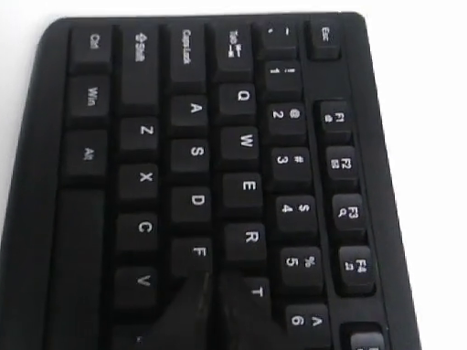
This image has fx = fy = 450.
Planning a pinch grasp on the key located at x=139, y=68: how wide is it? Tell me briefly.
Looks like 1.5 cm.
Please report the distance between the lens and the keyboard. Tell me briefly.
Maybe 17.3 cm.
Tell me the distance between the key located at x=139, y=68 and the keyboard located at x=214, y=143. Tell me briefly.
Estimated: 4.4 cm.
